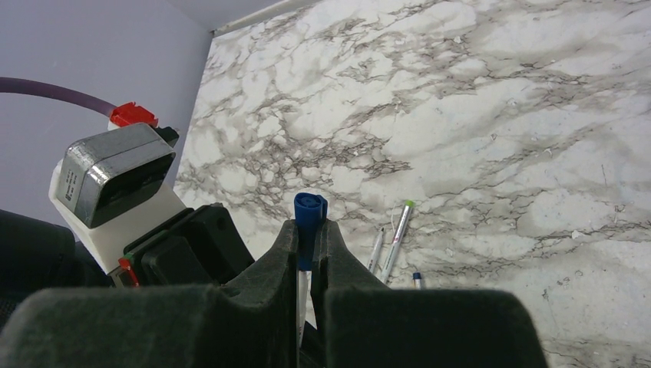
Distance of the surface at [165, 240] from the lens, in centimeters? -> About 17.4 cm.
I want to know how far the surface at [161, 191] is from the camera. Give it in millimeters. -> About 194 mm.
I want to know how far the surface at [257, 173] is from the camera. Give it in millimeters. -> About 598 mm.
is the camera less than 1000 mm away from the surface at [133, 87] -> Yes.
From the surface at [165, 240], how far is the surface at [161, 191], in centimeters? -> About 3.5 cm.
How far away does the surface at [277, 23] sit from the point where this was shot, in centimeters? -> About 67.6 cm.
